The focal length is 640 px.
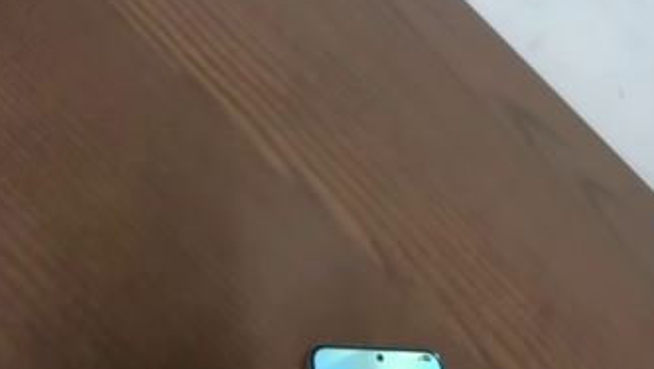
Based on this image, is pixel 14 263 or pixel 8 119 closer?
pixel 14 263

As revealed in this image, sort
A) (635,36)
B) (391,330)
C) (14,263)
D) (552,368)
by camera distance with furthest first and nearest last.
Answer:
(635,36) > (552,368) > (391,330) > (14,263)

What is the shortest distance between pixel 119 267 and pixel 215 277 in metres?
0.037

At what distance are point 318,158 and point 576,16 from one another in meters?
0.346

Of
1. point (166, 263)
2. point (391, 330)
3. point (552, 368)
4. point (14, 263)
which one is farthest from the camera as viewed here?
point (552, 368)

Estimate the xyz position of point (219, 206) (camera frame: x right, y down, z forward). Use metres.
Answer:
(-0.045, 0.010, 0.293)

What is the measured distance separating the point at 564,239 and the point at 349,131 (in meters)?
0.179

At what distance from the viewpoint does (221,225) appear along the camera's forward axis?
0.287 metres

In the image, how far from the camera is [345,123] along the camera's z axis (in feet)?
1.244

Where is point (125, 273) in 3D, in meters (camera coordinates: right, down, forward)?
(-0.073, 0.033, 0.250)

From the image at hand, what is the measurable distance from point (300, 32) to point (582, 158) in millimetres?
278

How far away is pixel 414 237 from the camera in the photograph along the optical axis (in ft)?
1.144

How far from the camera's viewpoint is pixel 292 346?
267mm

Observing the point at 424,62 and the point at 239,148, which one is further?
the point at 424,62

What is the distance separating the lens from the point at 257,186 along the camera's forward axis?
1.023ft

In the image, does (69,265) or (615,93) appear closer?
(69,265)

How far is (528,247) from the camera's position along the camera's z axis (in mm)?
404

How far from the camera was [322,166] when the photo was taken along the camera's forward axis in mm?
345

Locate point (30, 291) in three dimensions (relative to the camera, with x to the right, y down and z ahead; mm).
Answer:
(-97, 36, 230)

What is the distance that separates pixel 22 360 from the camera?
0.214 metres

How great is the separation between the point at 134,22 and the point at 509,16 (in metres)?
0.375

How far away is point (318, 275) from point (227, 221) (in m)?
0.047

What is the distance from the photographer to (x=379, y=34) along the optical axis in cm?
46.7
